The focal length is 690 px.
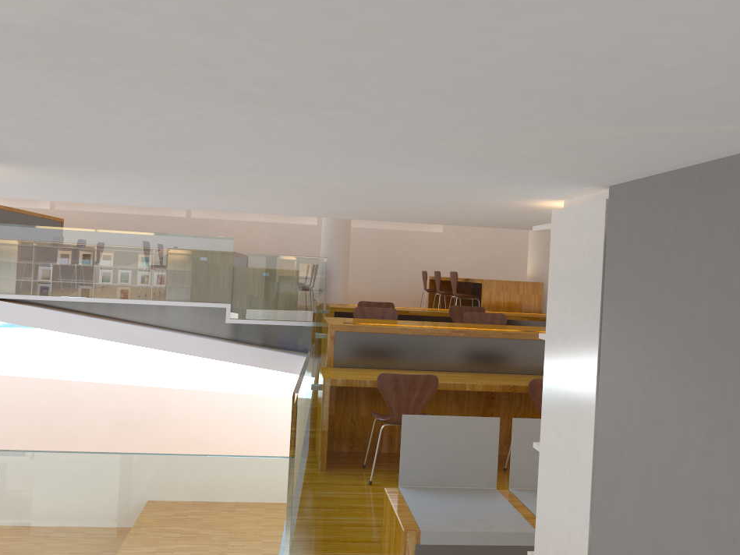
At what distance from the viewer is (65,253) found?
7.59 meters

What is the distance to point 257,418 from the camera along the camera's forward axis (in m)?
11.7

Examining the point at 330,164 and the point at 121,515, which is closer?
the point at 330,164

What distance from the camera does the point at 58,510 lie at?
113 inches

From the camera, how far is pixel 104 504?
2904mm

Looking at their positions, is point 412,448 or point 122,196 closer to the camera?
point 122,196

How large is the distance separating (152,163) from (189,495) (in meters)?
1.77

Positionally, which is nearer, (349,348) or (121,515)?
(121,515)

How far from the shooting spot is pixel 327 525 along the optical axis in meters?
3.56

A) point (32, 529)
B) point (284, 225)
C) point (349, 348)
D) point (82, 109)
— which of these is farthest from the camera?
point (284, 225)

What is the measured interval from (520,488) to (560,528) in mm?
1406

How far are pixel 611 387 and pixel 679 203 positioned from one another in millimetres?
472

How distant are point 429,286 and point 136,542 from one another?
8897 mm

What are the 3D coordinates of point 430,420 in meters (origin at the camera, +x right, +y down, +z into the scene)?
(0.27, 0.65, 3.18)

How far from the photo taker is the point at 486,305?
8431mm

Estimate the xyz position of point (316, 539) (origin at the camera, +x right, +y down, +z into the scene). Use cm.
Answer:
(-26, 127, 337)

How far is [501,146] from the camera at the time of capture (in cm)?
124

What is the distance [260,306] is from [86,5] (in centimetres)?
748

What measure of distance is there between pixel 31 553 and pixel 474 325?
3732 mm

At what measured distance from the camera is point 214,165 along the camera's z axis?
1.67 m

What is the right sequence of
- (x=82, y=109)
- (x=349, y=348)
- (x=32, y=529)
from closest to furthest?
1. (x=82, y=109)
2. (x=32, y=529)
3. (x=349, y=348)

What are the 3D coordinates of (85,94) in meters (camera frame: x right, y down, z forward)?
(-0.42, -0.27, 1.01)

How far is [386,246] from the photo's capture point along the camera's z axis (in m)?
12.0
